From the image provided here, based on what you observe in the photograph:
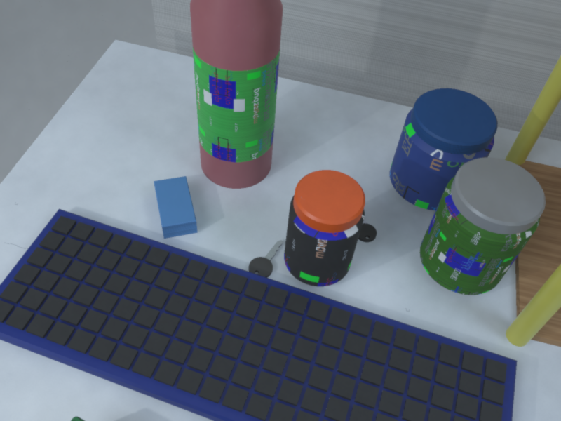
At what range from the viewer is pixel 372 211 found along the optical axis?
57.9 cm

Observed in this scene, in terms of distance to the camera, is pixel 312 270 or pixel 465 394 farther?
pixel 312 270

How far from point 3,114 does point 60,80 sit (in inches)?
8.93

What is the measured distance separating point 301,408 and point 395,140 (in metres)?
0.333

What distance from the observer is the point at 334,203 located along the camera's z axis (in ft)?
1.490

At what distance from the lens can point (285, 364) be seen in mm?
453

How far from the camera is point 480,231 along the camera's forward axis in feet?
1.489

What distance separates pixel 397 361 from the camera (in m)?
0.461

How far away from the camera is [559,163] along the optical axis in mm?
639

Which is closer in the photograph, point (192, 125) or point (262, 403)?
point (262, 403)

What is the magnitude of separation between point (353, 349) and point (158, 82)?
40.3 centimetres

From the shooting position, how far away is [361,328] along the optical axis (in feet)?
1.566

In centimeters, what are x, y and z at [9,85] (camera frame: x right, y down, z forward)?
(-91.0, -41.8, 190.1)

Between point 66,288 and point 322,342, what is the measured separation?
0.221 metres

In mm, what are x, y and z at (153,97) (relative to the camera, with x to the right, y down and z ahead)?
(-149, -133, 666)

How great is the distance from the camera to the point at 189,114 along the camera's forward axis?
65.2cm

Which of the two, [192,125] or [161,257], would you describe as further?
[192,125]
